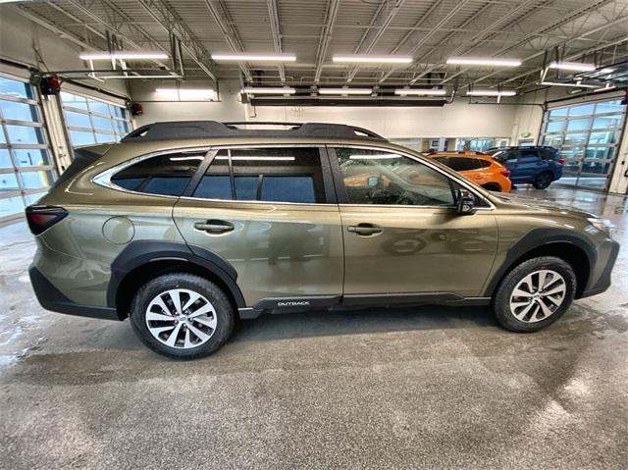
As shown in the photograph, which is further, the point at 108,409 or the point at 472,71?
the point at 472,71

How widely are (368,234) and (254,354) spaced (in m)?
1.23

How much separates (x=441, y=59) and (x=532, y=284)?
1081cm

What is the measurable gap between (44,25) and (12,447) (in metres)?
10.7

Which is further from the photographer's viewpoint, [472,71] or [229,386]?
[472,71]

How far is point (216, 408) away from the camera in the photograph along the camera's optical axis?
1702mm

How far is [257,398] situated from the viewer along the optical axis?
1774 millimetres

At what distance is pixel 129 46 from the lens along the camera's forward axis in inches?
384

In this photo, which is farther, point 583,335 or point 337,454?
point 583,335

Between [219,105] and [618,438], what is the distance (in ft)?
50.5

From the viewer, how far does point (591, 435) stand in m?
1.53

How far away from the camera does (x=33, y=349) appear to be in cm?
229

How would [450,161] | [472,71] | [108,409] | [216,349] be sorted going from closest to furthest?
1. [108,409]
2. [216,349]
3. [450,161]
4. [472,71]

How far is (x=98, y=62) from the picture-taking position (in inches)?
408

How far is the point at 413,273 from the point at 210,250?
1447 millimetres

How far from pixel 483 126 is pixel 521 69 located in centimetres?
350

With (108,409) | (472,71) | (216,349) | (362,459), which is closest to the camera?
(362,459)

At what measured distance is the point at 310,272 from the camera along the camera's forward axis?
2049 millimetres

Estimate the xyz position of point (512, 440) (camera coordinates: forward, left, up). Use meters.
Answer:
(1.51, -1.03, -1.06)

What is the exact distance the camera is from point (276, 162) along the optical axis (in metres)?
2.07

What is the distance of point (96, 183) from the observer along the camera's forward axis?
1890mm

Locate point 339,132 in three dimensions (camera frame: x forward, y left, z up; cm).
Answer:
(224, -19, 78)

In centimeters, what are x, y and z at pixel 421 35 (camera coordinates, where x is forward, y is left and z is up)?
(857, -316, 586)
